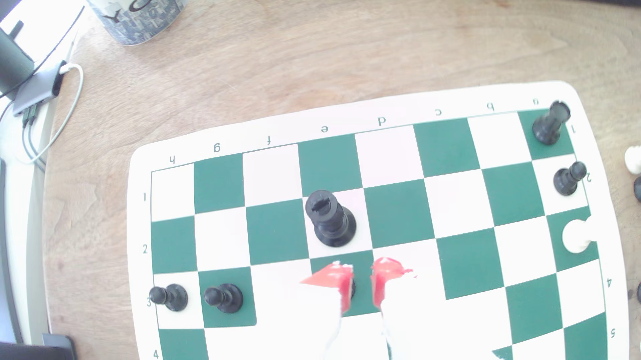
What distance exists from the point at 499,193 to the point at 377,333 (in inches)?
4.44

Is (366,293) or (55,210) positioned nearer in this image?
(366,293)

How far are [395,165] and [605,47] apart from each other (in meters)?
0.230

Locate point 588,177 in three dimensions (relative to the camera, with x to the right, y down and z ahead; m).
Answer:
(0.172, -0.008, 0.231)

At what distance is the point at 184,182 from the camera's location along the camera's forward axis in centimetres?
26.8

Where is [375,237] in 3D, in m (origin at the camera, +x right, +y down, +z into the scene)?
(0.023, 0.029, 0.240)

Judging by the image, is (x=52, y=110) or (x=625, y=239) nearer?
(x=625, y=239)

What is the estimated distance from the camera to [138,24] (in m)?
0.296

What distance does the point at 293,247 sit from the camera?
0.245m

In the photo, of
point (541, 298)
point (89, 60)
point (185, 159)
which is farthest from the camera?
point (89, 60)

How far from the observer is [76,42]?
0.345m

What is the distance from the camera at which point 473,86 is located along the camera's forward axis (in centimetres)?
26.4

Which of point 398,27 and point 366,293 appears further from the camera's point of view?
point 398,27

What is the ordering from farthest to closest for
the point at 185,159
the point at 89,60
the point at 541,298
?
the point at 89,60, the point at 185,159, the point at 541,298

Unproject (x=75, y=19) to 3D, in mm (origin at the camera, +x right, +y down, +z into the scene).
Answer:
(-324, -211, 362)

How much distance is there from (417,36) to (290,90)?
0.102 metres

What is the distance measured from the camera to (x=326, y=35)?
293 mm

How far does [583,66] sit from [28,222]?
52.9 centimetres

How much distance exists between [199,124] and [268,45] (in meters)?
0.081

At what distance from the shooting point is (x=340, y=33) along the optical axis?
29.2 cm

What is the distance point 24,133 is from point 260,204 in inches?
12.85

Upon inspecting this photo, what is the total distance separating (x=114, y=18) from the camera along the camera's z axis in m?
0.274

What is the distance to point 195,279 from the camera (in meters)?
0.248
